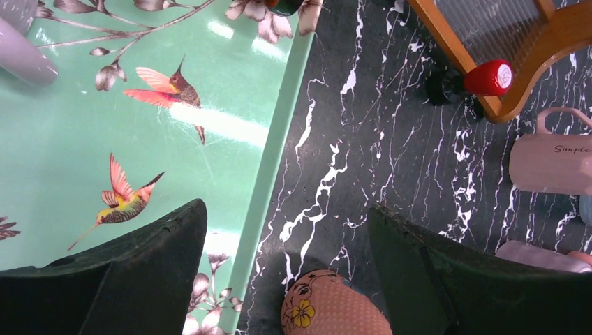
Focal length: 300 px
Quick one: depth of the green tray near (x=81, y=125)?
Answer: 0.211 meters, roughly.
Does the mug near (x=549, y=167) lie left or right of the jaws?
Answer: Pretty sure it's right.
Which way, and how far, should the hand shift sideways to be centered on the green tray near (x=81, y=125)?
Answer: Something like 0.146 meters left.
